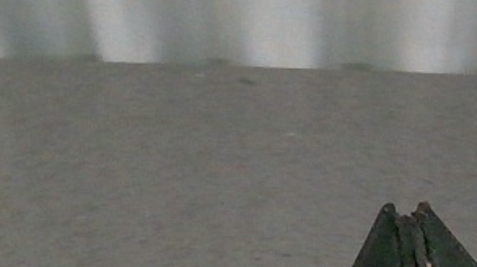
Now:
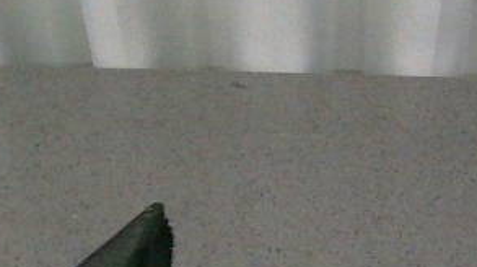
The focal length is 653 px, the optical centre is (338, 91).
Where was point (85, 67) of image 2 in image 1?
[90, 61]
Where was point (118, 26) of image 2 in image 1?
[124, 21]
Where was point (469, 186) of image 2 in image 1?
out of view
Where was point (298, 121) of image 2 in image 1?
[307, 119]
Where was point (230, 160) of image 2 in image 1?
[237, 160]
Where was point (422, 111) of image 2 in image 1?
[432, 110]
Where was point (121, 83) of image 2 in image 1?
[127, 79]
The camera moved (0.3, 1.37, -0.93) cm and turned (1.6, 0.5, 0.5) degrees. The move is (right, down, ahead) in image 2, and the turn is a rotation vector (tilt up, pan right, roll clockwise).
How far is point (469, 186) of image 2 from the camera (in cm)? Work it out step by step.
Match in image 1: out of view, so can't triangulate
Depth ~ 48.6 cm
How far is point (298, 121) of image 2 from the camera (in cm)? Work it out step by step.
Match in image 1: (307, 119)
Lens distortion: small
With the camera's turn undone = (307, 119) rotated by (-1.6, -0.5, -0.5) degrees = (302, 138)
Shift in y = 138 - 121 = 17 px
Pixels from centre = 138 - 91 = 47 px
Depth = (focal length * move down - pixels from centre * move ahead) / shift = (653 * 1.37 - 47 * (-0.93)) / 17 = (894.61 - (-43.71)) / 17 = 938.32 / 17 = 55.2 cm
